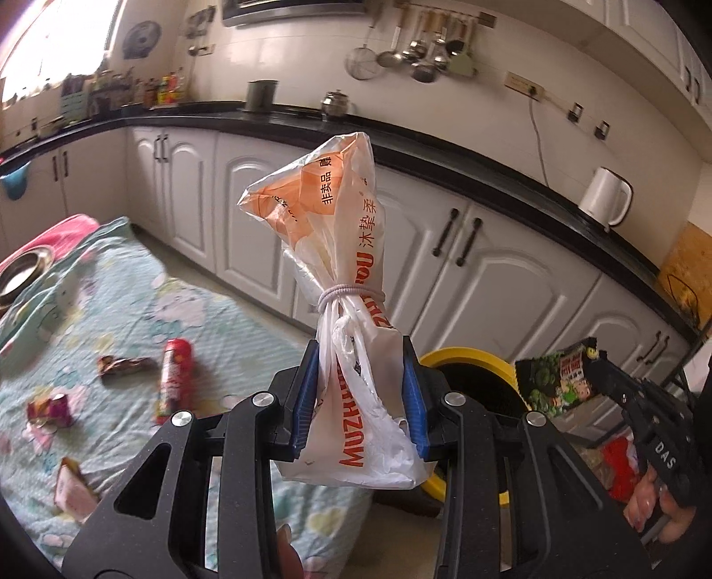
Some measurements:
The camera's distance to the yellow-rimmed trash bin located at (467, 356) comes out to 42.5 cm.
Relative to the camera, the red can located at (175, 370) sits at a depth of 21.1 cm.
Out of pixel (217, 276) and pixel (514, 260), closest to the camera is pixel (514, 260).
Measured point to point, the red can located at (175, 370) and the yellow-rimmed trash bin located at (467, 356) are 42.2 cm apart.
